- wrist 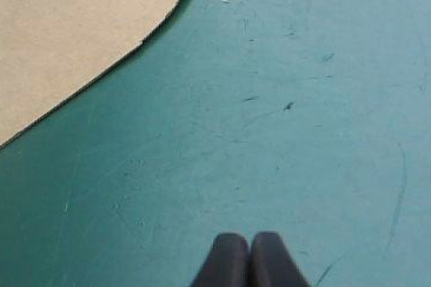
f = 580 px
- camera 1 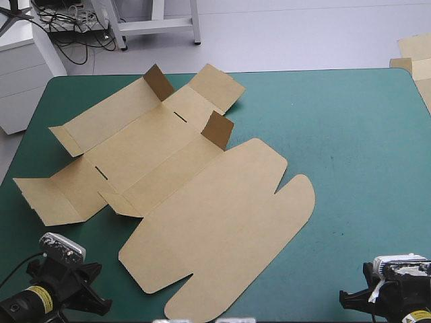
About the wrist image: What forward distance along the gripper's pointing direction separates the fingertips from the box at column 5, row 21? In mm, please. Roughly 195 mm ahead of the tips.
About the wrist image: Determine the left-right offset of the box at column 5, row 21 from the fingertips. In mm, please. Should be 121 mm left.
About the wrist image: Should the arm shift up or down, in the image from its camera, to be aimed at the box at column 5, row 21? Camera frame says up.
